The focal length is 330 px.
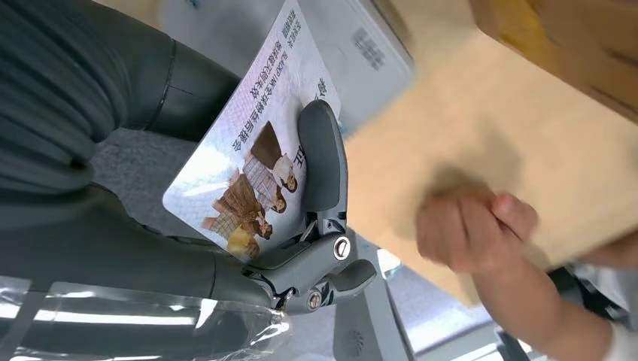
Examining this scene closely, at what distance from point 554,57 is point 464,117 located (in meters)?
0.107

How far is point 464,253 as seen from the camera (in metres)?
0.276

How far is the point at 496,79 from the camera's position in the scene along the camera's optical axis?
24.1cm

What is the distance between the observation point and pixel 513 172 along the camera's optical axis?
0.316 meters

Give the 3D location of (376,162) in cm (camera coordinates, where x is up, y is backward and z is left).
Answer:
(1.8, -26.8, -4.8)

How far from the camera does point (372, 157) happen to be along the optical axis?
0.265m

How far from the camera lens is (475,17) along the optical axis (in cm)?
20.6

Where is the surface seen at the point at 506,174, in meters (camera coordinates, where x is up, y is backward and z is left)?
(0.011, -0.315, -0.184)

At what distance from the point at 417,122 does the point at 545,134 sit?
0.436 ft

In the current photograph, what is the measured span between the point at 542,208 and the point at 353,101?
303 mm

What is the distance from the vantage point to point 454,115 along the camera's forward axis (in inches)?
10.04

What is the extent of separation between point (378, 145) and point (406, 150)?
0.027m

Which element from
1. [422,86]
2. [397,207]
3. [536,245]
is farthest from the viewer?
[536,245]

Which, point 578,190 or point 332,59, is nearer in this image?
point 332,59

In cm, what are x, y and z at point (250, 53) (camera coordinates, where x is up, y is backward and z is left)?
(6.8, -16.6, 3.4)

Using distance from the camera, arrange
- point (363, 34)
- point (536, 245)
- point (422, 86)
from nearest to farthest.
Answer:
point (363, 34) → point (422, 86) → point (536, 245)

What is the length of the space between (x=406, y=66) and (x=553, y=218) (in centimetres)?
32.5

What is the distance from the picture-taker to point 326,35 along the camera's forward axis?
167 mm

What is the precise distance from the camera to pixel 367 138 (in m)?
0.251

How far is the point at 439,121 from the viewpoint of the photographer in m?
0.255

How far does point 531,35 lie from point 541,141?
0.172m

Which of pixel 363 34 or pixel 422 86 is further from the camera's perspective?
pixel 422 86

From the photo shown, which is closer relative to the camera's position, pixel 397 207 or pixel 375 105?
pixel 375 105
